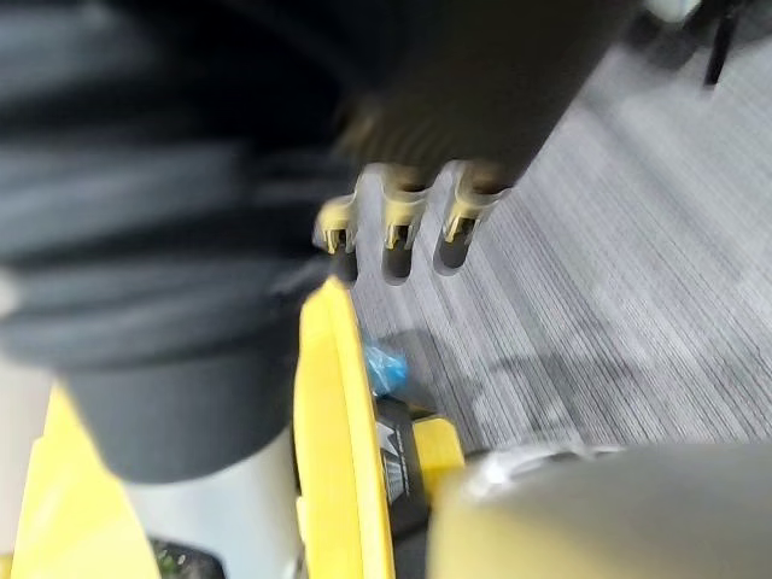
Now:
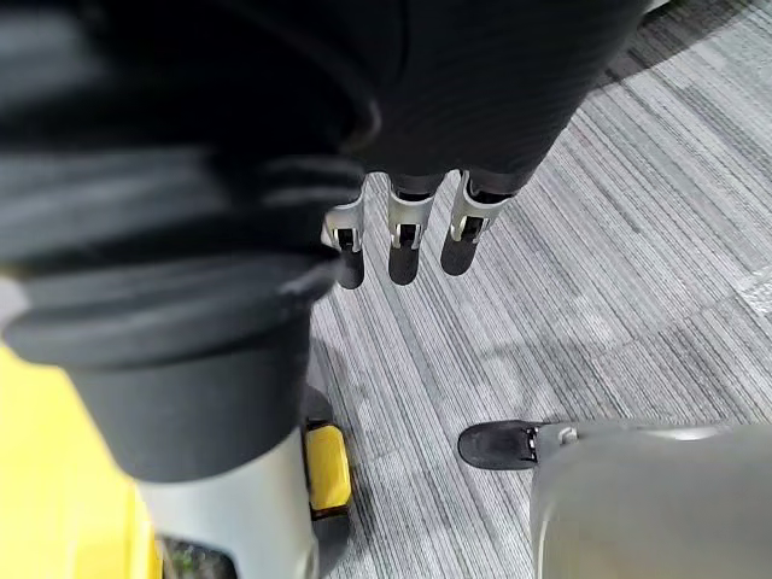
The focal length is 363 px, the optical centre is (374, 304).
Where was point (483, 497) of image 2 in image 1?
hidden
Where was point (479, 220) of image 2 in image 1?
on the gripper
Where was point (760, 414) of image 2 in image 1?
out of view
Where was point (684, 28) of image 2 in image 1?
out of view
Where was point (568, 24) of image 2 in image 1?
on the gripper
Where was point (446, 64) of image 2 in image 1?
on the gripper
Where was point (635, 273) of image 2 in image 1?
out of view
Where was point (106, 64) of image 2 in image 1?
on the gripper
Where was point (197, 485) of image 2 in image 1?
on the gripper
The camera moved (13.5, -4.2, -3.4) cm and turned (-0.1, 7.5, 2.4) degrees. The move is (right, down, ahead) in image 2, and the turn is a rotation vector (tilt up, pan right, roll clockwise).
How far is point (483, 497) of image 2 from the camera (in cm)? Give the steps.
Same point in image 1: hidden, so can't triangulate
Depth ~ 53.4 cm
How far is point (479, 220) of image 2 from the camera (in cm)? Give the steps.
Same point in image 1: it moves with the camera, so can't triangulate
Depth ~ 13.8 cm
